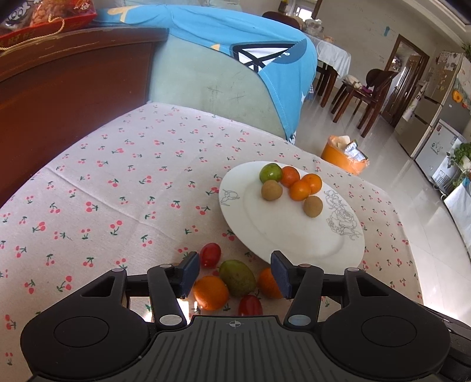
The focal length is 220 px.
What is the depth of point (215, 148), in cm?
35.2
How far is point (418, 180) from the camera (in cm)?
183.0
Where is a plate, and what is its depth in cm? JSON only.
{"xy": [329, 241], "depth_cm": 25.9}
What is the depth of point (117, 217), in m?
0.210
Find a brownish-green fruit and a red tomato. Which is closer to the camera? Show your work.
Brownish-green fruit: pixel (272, 190), depth ≈ 27.5 cm
Red tomato: pixel (210, 255), depth ≈ 19.7 cm
Comparison: 19.7 < 27.5
Closer: red tomato
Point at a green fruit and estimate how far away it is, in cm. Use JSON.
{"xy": [236, 275], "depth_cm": 18.2}
